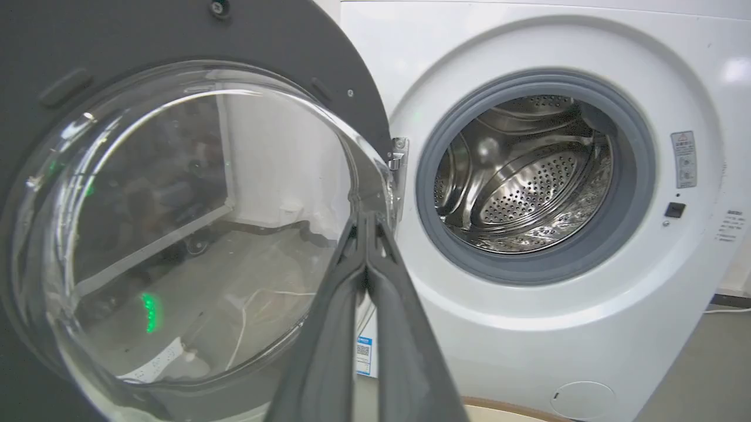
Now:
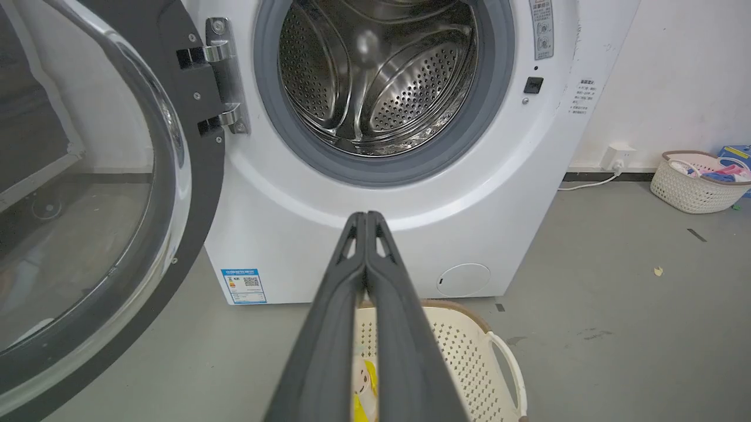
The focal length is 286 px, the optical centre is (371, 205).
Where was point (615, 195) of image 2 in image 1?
out of view
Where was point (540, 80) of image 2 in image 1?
[682, 205]
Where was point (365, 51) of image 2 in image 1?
[484, 154]
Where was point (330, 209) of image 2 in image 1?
[452, 296]
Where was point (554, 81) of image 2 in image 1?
[698, 209]
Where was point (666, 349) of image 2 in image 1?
out of view
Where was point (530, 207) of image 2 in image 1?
[669, 329]
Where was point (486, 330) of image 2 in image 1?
out of view
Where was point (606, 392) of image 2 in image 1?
out of view
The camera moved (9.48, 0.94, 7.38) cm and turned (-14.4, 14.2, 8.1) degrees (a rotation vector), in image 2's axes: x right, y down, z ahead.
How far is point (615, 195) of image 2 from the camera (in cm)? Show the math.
In image 1: out of view, so can't triangulate
Estimated depth: about 105.2 cm
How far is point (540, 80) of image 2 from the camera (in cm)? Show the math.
In image 1: (682, 205)
Lens distortion: too large to triangulate
Estimated depth: about 38.3 cm
